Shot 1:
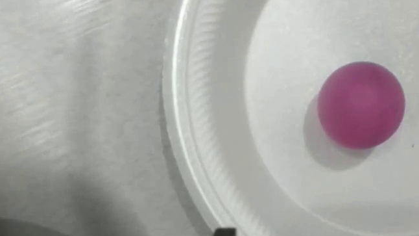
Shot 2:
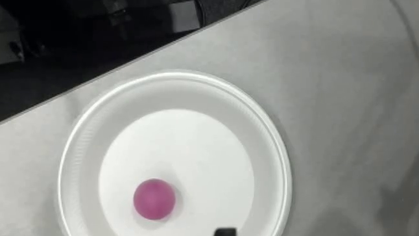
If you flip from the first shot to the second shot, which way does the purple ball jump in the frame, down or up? down
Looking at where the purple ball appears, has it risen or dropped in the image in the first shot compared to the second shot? risen
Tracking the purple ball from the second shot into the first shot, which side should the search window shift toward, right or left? right
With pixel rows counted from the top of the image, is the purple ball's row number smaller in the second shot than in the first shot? no
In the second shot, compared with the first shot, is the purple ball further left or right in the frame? left
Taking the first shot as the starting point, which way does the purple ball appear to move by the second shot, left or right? left
